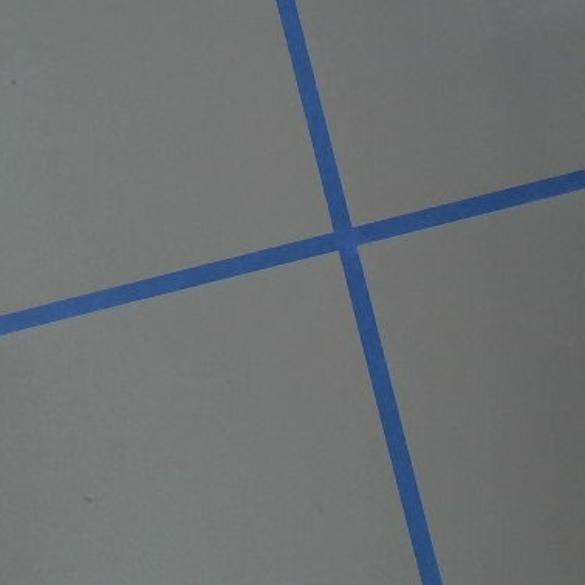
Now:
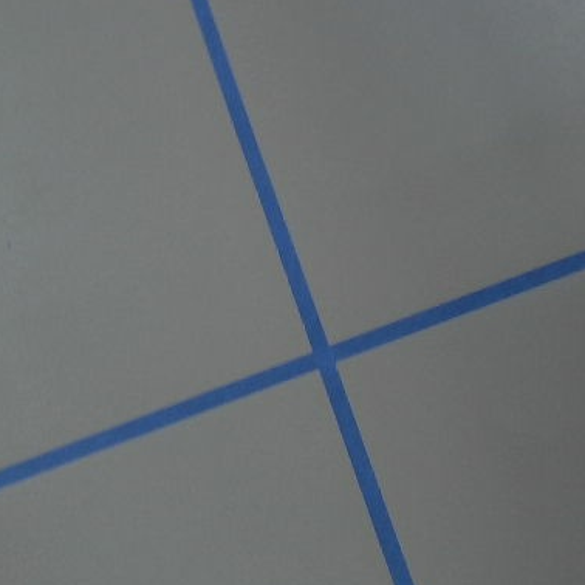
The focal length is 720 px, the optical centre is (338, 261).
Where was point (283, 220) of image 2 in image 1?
[317, 88]
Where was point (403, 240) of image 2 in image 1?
[443, 124]
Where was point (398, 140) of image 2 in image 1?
[450, 14]
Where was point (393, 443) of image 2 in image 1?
[409, 335]
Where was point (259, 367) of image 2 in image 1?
[275, 242]
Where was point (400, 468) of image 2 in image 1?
[412, 361]
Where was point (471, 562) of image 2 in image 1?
[475, 462]
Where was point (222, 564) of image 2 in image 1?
[218, 438]
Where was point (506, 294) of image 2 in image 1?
[546, 194]
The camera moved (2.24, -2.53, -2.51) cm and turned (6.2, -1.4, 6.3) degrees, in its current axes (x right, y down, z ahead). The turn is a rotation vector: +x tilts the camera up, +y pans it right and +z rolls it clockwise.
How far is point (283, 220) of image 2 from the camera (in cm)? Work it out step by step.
Same point in image 1: (317, 88)
Lens distortion: small
Without the rotation = (317, 88) rotated by (-6.2, 1.4, -6.3) degrees = (321, 171)
Parallax in y = 171 - 220 = -49 px
Pixels from centre = 171 - 261 = -90 px
Depth = (focal length · move down - pixels from centre · move ahead) / parallax = (720 · (-2.53) - (-90) · (-2.51)) / (-49) = (-1821.6 - 225.9) / (-49) = -2047.5 / (-49) = 41.8 cm
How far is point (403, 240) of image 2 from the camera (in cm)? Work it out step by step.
Same point in image 1: (443, 124)
Lens distortion: small
Without the rotation = (443, 124) rotated by (-6.2, 1.4, -6.3) degrees = (448, 191)
Parallax in y = 191 - 240 = -49 px
Pixels from centre = 191 - 261 = -70 px
Depth = (focal length · move down - pixels from centre · move ahead) / parallax = (720 · (-2.53) - (-70) · (-2.51)) / (-49) = (-1821.6 - 175.7) / (-49) = -1997.3 / (-49) = 40.8 cm
